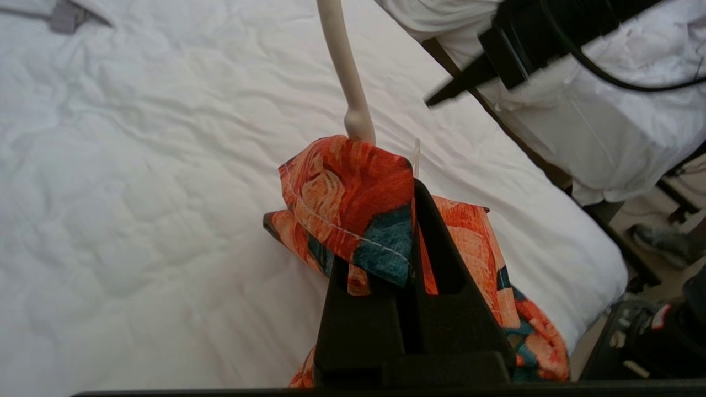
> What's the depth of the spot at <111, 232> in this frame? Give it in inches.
I'd say 16.3 in.
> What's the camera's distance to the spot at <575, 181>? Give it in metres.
It's about 1.069 m away.
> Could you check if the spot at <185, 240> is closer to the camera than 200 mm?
No
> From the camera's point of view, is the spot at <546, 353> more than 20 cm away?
Yes
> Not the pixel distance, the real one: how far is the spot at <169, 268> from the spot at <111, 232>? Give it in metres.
~0.081 m
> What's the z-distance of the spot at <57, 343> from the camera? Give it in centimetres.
About 35.5 cm from the camera.
